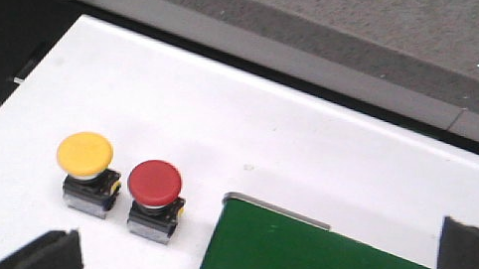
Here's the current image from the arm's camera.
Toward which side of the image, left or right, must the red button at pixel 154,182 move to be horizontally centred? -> Right.
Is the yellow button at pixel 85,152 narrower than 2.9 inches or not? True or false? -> True.
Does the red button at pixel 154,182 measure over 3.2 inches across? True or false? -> False.
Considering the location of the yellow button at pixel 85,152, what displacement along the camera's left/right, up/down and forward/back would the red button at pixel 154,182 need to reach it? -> Left by 2.0 inches, up by 0.8 inches, forward by 0.2 inches.
